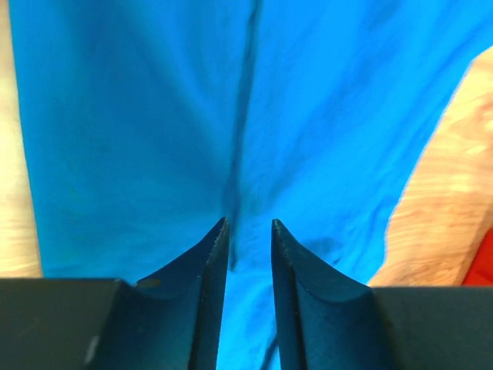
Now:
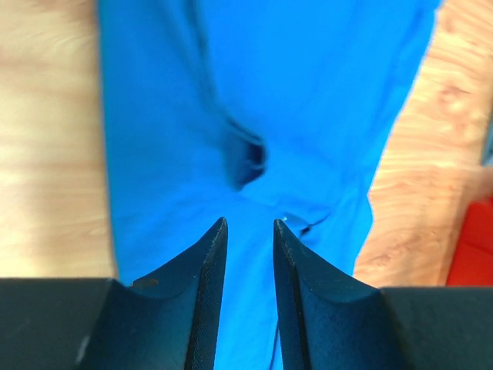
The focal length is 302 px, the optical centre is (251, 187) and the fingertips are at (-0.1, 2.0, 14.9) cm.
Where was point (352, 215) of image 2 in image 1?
[361, 251]
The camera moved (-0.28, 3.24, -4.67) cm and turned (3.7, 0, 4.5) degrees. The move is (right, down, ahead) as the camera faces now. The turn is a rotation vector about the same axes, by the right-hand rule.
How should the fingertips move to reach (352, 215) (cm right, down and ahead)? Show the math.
Match in image 1: (361, 251)
Lens distortion: small
Corrected for the turn = (361, 251) rotated by (-3.7, 0, -4.5) degrees = (368, 263)
Disparity in y = 263 - 215 = 48 px
Pixels from centre = 263 - 187 = 76 px
Depth = (focal length * move down - pixels from centre * move ahead) / disparity = (302 * 3.24 - 76 * (-4.67)) / 48 = (978.48 - (-354.92)) / 48 = 1333.4 / 48 = 27.8 cm
Right of the camera = (x - centre x) * depth / focal length = (352 - 251) * 27.8 / 302 = 9.3 cm
Down from the camera = (y - centre y) * depth / focal length = (215 - 187) * 27.8 / 302 = 2.6 cm
Offset = (right, down, depth) - fingertips = (9.3, 2.6, 27.8) - (-0.1, 2.0, 14.9) = (9.4, 0.6, 12.9) cm
Between the fingers? no
